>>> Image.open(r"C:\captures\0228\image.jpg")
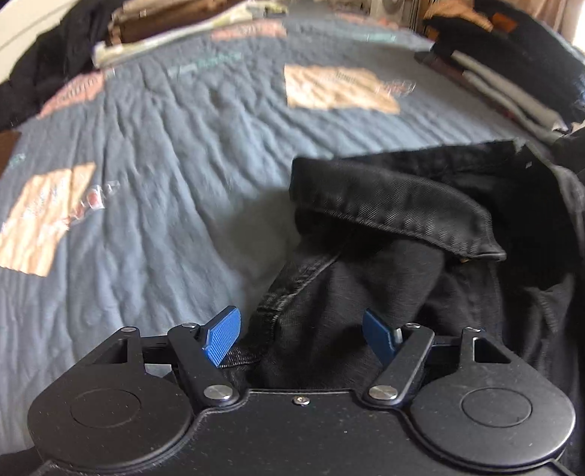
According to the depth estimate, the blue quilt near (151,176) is 30.0 centimeters from the camera.
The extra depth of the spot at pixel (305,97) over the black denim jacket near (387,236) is 21.7 centimeters.
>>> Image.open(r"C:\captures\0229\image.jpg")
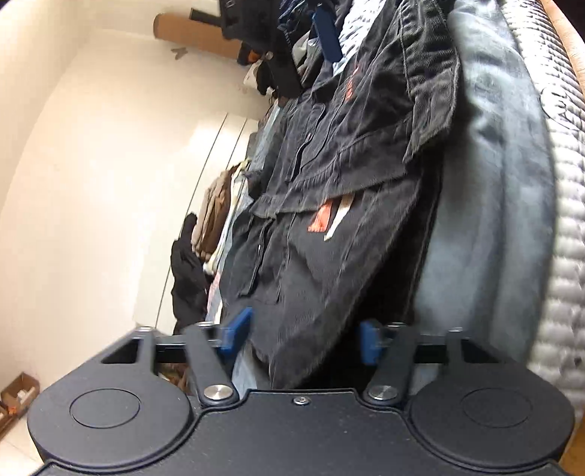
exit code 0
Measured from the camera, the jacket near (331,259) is 20.1 centimeters away.
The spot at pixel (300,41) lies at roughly 72.9 centimeters from the camera.
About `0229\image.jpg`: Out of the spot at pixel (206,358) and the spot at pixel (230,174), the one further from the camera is the spot at pixel (230,174).
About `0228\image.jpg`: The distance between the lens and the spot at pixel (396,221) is 19.5 centimeters.
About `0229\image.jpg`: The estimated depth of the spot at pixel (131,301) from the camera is 176.2 centimeters.
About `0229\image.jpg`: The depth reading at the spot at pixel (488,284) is 9.7 centimeters.
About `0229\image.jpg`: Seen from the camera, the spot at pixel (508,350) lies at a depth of 7.9 centimeters.
